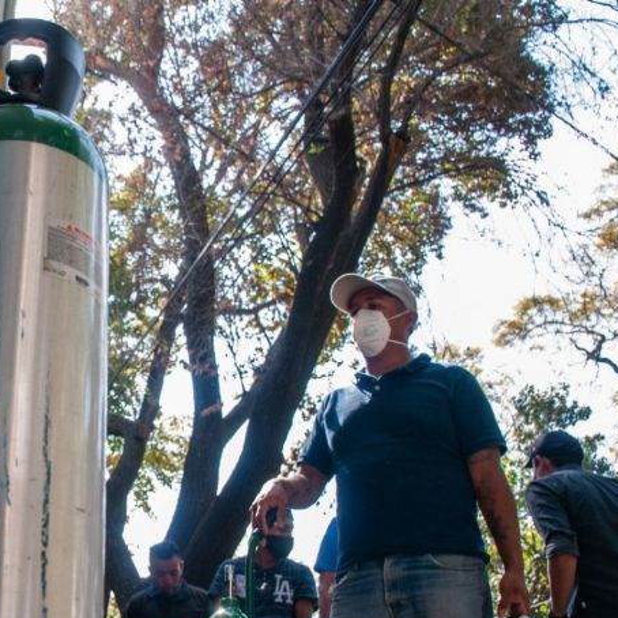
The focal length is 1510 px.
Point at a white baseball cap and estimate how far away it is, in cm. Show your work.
Pixel: (373, 282)
Edges: (332, 287), (415, 296)
Apparent size = sqrt((415 - 332)^2 + (296 - 287)^2) = 83 px
Actual size ≈ 22.9 cm
Depth = focal length * actual size / apparent size = 1510 * 22.9 / 83 = 416.6 cm
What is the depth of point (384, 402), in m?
3.76
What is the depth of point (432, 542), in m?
3.46
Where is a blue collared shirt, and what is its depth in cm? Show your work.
Pixel: (404, 460)
Edges: (388, 556), (424, 354)
Apparent size = sqrt((424 - 388)^2 + (556 - 354)^2) = 205 px
Actual size ≈ 49.5 cm
Depth = focal length * actual size / apparent size = 1510 * 49.5 / 205 = 364.6 cm
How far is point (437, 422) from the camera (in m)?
3.65
